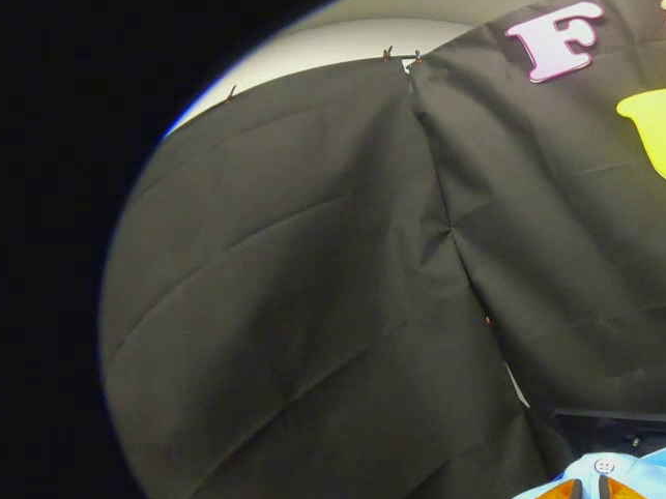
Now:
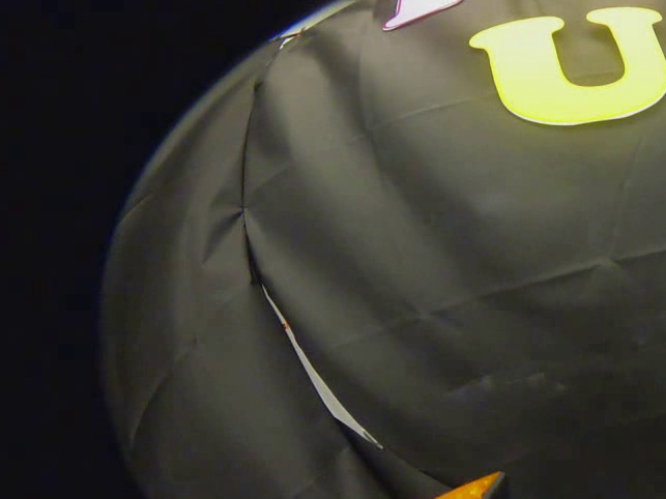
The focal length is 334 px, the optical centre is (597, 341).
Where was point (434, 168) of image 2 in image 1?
[610, 216]
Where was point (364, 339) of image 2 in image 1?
[549, 336]
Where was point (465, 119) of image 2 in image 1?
[629, 179]
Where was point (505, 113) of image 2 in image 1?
[658, 176]
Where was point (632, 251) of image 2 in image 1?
out of view
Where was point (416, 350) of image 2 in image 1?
[591, 347]
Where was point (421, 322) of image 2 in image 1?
[597, 326]
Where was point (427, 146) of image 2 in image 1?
[602, 198]
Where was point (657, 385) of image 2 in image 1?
out of view
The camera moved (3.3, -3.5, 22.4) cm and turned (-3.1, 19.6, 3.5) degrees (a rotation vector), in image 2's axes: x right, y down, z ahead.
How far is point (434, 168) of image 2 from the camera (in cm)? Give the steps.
Same point in image 1: (610, 216)
Lens distortion: too large to triangulate
Depth ≈ 39.4 cm
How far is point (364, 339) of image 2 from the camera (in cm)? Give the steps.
Same point in image 1: (549, 336)
Lens distortion: too large to triangulate
Depth ≈ 47.6 cm
